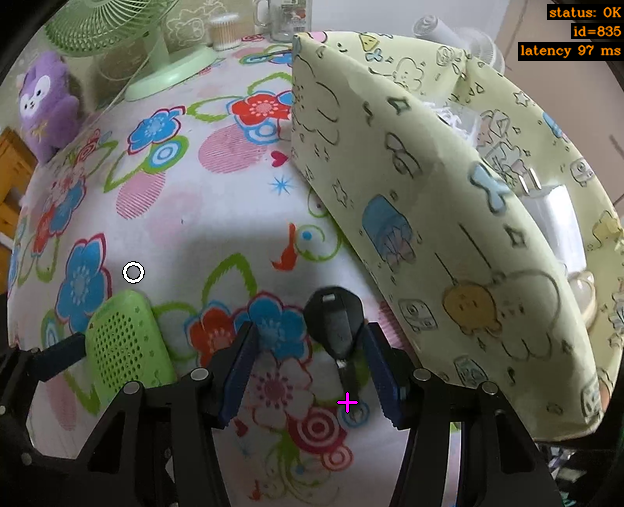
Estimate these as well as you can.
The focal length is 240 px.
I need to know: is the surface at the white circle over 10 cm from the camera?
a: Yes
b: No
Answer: a
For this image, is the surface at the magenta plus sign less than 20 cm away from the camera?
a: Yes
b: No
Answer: a
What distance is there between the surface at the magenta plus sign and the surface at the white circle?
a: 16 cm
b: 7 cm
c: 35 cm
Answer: a
